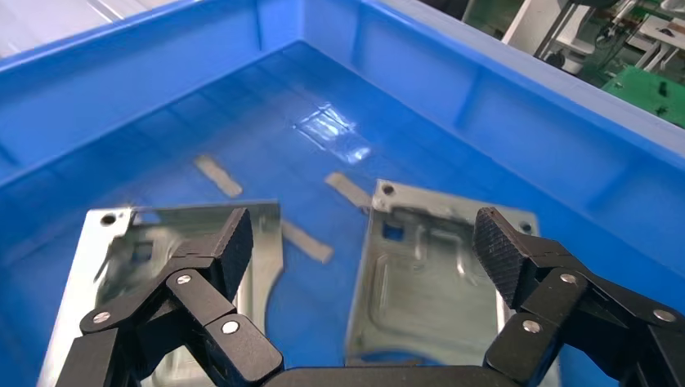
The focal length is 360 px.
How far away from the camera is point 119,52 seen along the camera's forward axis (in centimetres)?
25.6

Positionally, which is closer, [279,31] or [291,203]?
[291,203]

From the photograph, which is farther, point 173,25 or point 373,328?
point 173,25

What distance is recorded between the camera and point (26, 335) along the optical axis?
18.6 centimetres

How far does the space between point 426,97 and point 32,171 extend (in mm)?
307

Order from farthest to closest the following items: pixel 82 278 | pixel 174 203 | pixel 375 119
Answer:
pixel 375 119
pixel 174 203
pixel 82 278

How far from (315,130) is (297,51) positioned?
0.398 feet

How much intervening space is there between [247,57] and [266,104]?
64 millimetres

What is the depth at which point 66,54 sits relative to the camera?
23.2cm

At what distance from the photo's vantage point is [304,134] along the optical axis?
30.4cm

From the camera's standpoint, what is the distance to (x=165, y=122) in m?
0.29

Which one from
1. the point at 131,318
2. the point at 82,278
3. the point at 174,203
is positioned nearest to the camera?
the point at 131,318

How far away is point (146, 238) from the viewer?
217 millimetres

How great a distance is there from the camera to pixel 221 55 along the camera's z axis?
32.6 cm

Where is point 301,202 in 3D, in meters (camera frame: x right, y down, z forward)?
(-0.030, 0.007, 0.261)

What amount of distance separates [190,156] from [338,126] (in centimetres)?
12.4

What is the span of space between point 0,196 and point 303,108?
22.5 cm

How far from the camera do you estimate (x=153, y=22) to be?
262mm

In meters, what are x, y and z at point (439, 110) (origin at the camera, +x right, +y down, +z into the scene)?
(0.085, -0.073, 0.313)

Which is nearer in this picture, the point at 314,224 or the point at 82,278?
the point at 82,278

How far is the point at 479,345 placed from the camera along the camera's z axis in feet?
0.65

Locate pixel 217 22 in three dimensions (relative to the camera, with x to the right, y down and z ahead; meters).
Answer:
(-0.107, -0.146, 0.304)

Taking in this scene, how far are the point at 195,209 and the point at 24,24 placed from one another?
343 millimetres
